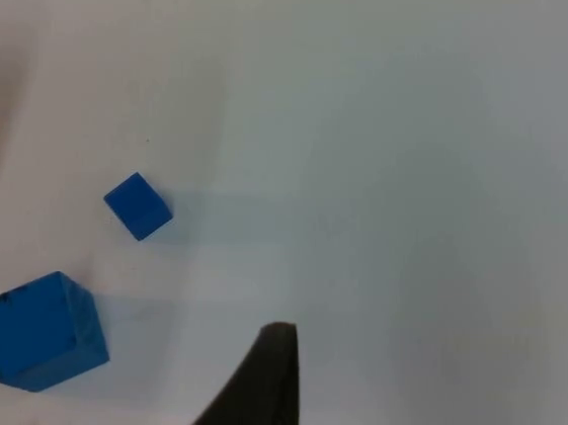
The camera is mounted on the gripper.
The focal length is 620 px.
Someone sharing the camera's viewpoint is told to glance toward the large blue block at <53, 341>. With 12 o'clock straight ahead, should they glance nearer 3 o'clock or 9 o'clock?
(A) 9 o'clock
(B) 3 o'clock
Answer:
(A)
Would shoving the large blue block at <53, 341> rightward bring it closer to the middle of the picture?
(A) no
(B) yes
Answer:
(B)
Turning the picture 90 degrees clockwise into portrait, which half would hold the small blue cube at <138, 206>, the top or bottom?
(A) top
(B) bottom
Answer:
(A)
A curtain is lowered over the photo from its top edge. Which of the small blue cube at <138, 206> or the large blue block at <53, 341> gets covered first?
(A) the small blue cube
(B) the large blue block
Answer:
(A)
